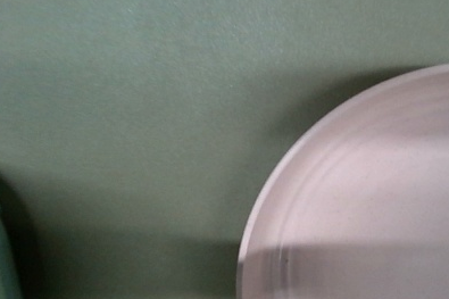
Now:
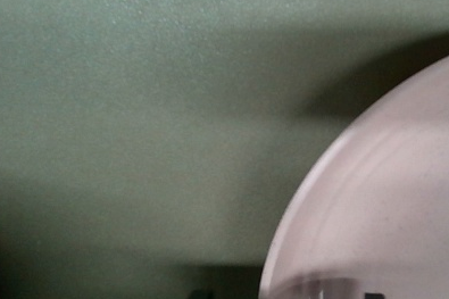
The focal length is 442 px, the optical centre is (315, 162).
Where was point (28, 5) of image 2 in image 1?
[75, 51]
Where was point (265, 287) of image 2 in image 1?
[244, 259]
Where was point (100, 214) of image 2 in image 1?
[121, 206]
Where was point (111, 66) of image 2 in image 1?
[133, 95]
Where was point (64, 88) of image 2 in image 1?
[98, 111]
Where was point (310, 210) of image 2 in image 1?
[279, 203]
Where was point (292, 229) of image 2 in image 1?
[264, 215]
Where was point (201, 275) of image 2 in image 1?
[197, 255]
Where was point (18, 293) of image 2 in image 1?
[56, 270]
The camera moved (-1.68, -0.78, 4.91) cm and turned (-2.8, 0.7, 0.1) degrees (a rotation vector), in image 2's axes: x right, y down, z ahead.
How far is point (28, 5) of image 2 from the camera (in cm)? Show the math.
Match in image 1: (75, 51)
Lens distortion: small
Corrected for the turn = (75, 51) rotated by (2.8, -0.7, -0.1) degrees = (64, 27)
Disparity in x = 64 - 28 = 36 px
Pixels from centre = 64 - 315 = -251 px
Depth = (focal length * move right - pixels from centre * move ahead) / disparity = (442 * (-1.68) - (-251) * 4.91) / 36 = (-742.56 - (-1232.41)) / 36 = 489.85 / 36 = 13.6 cm
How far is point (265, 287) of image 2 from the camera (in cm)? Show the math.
Match in image 1: (244, 259)
Lens distortion: small
Corrected for the turn = (244, 259) rotated by (2.8, -0.7, -0.1) degrees = (239, 237)
Disparity in y = 237 - 287 = -50 px
Pixels from centre = 237 - 162 = 75 px
Depth = (focal length * move down - pixels from centre * move ahead) / disparity = (442 * (-0.78) - 75 * 4.91) / (-50) = (-344.76 - 368.25) / (-50) = -713.01 / (-50) = 14.3 cm
